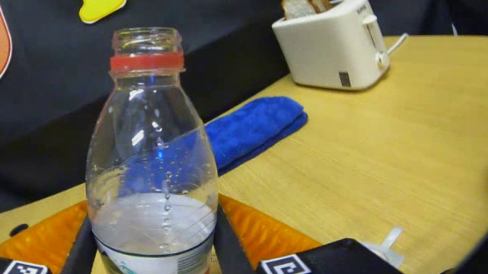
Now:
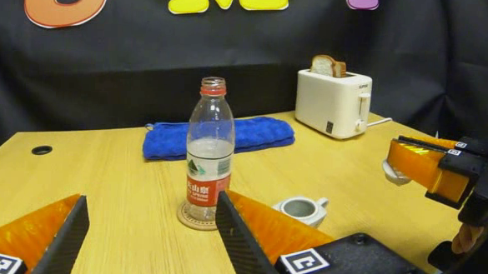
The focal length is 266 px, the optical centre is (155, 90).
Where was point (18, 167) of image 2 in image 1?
hidden
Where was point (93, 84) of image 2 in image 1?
[45, 139]
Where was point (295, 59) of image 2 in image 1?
[261, 12]
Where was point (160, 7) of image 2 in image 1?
[73, 23]
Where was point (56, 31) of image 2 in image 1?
out of view
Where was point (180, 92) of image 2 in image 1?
hidden
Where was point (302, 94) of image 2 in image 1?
[290, 51]
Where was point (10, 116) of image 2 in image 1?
out of view
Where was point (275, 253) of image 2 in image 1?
on the gripper
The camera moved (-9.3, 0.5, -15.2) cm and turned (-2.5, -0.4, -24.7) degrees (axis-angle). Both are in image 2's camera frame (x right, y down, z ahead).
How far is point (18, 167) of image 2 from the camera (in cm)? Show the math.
In image 1: hidden, so can't triangulate
Estimated depth ≈ 48.2 cm
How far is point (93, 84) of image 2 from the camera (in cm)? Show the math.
In image 1: (45, 139)
Lens distortion: too large to triangulate
Estimated depth ≈ 69.0 cm
